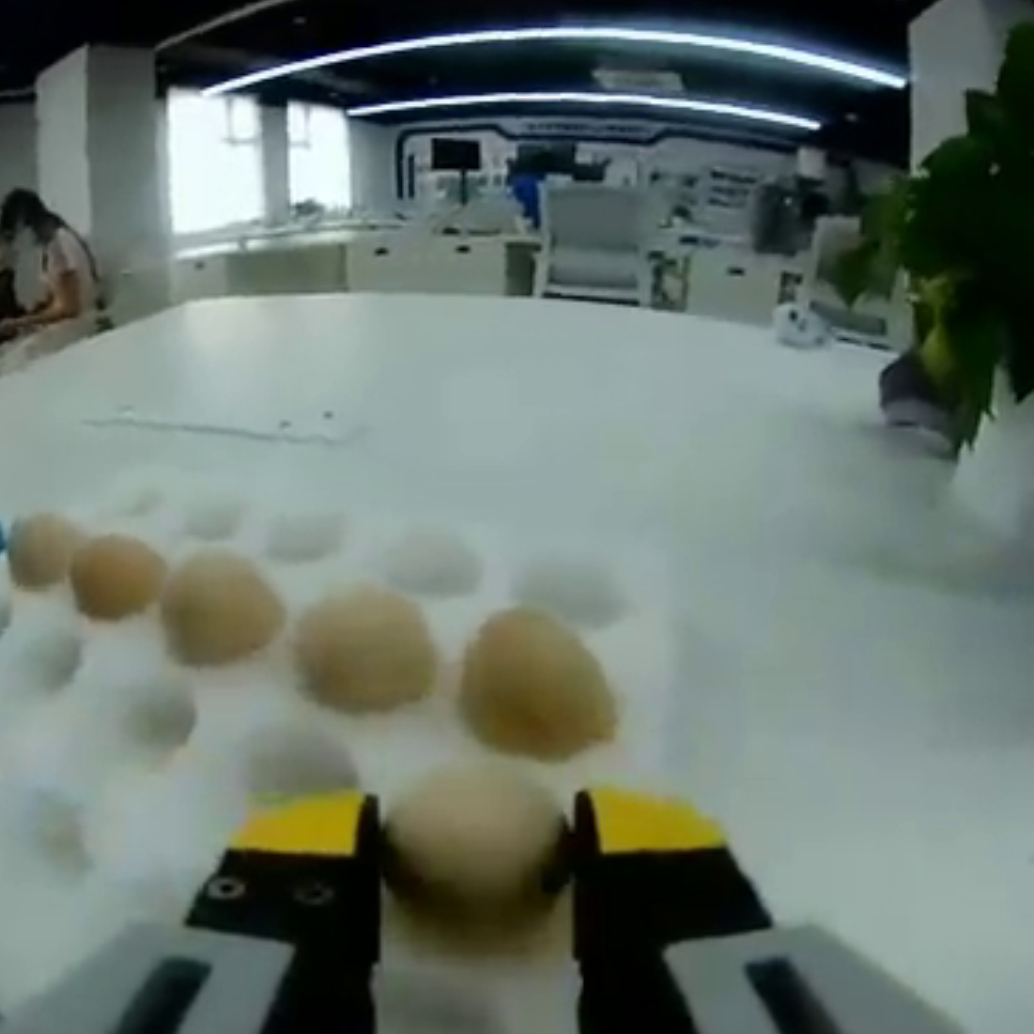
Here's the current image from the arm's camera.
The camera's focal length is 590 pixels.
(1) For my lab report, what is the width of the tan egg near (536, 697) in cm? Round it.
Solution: 4 cm.
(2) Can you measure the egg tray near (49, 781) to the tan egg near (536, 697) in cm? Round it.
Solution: 14 cm.
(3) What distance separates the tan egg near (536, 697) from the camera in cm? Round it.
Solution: 14 cm.
